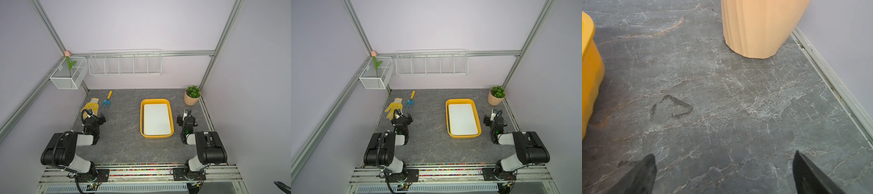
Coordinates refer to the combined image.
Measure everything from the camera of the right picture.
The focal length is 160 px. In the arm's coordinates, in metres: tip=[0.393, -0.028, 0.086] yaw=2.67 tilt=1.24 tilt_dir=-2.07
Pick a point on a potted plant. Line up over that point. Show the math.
Potted plant: at (763, 6)
Spot straight below the gripper: (718, 191)
Offset right in the picture ≈ 0.043 m
Offset up in the picture ≈ 0.157 m
Picture right, in the arm's axes = (cos(yaw), sin(yaw)) = (cos(2.67), sin(2.67)) = (-0.891, 0.454)
Picture up, in the arm's axes = (-sin(yaw), cos(yaw)) = (-0.454, -0.891)
Move = offset right × picture right + offset up × picture up = 0.043 × (-0.891, 0.454) + 0.157 × (-0.454, -0.891) = (-0.110, -0.120) m
New position = tip + move = (0.393, -0.028) + (-0.110, -0.120) = (0.283, -0.148) m
Length of the move = √((-0.110)² + (-0.120)²) = 0.163 m
Lined up before moving (within 0.02 m)? 0.163 ≥ 0.02, so no
